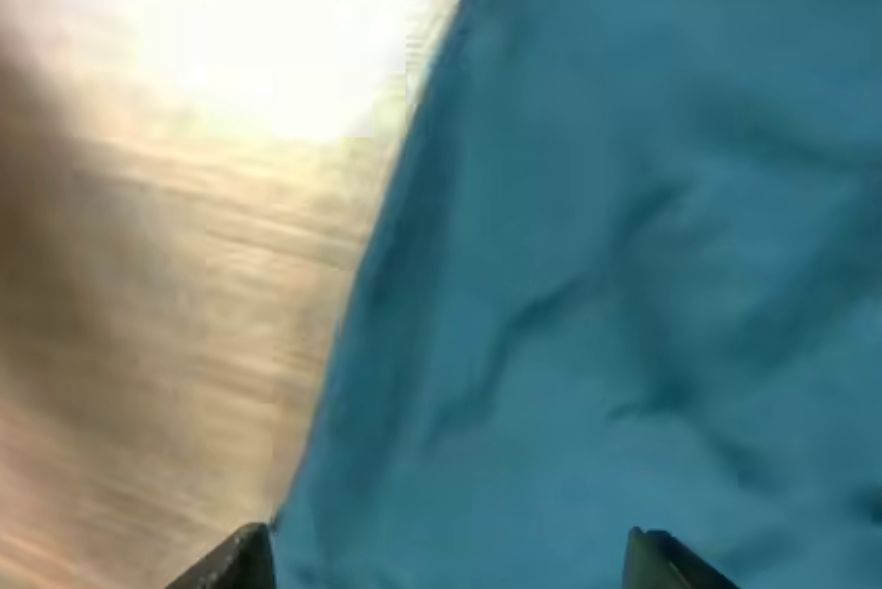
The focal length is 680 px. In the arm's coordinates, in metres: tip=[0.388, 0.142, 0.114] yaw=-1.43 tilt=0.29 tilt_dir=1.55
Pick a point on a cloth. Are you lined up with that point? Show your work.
Cloth: pixel (743, 321)
Where the gripper would land: (582, 278)
Gap right in the image ≈ 0.047 m
Gap up in the image ≈ -0.008 m
Image right, in the arm's axes = (cos(yaw), sin(yaw)) = (cos(-1.43), sin(-1.43)) = (0.140, -0.990)
Image up, in the arm's axes = (-sin(yaw), cos(yaw)) = (0.990, 0.140)
Move = gap right × image right + gap up × image up = 0.047 × (0.140, -0.990) + (-0.008) × (0.990, 0.140) = (-0.001, -0.048) m
New position = tip + move = (0.388, 0.142) + (-0.001, -0.048) = (0.387, 0.094) m
Length of the move = √((-0.001)² + (-0.048)²) = 0.048 m
Lined up (within 0.02 m)? 0.048 ≥ 0.02, so no
